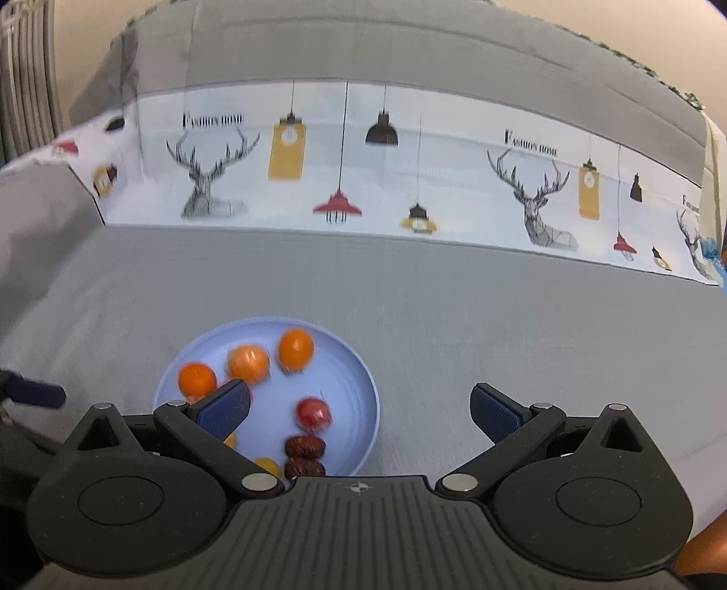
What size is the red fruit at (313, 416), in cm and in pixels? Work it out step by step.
Actual span ≈ 3.0 cm
Edge pixels: (310, 397), (316, 433)
Span in pixels = √((316 − 310)² + (433 − 397)²) = 36 px
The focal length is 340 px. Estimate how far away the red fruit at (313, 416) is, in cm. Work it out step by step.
Distance = focal length × actual span ÷ span in pixels = 340 × 3.0 ÷ 36 = 28.3 cm
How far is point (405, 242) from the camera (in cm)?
51.4
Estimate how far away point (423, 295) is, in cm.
42.5
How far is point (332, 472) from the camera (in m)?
0.246
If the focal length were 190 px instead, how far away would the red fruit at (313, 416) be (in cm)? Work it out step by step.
Distance = focal length × actual span ÷ span in pixels = 190 × 3.0 ÷ 36 = 15.8 cm
